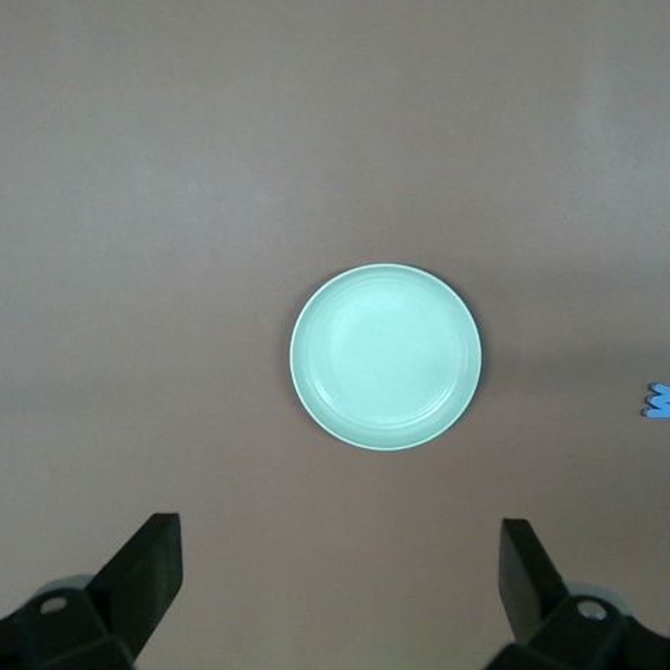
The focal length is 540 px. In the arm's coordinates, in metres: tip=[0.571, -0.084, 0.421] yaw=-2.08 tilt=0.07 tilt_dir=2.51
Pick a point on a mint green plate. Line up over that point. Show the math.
Mint green plate: pixel (385, 342)
Where the gripper would land: (369, 337)
Offset right in the picture ≈ 0.018 m
Offset up in the picture ≈ -0.005 m
Picture right, in the arm's axes = (cos(yaw), sin(yaw)) = (cos(-2.08), sin(-2.08)) = (-0.487, -0.873)
Picture up, in the arm's axes = (-sin(yaw), cos(yaw)) = (0.873, -0.487)
Move = offset right * picture right + offset up * picture up = 0.018 * (-0.487, -0.873) + (-0.005) * (0.873, -0.487) = (-0.013, -0.013) m
Target = tip + move = (0.571, -0.084) + (-0.013, -0.013) = (0.558, -0.097) m
Distance to move = sqrt((-0.013)^2 + (-0.013)^2) = 0.018 m
Lined up before the move (within 0.02 m)? 0.018 < 0.02, so yes
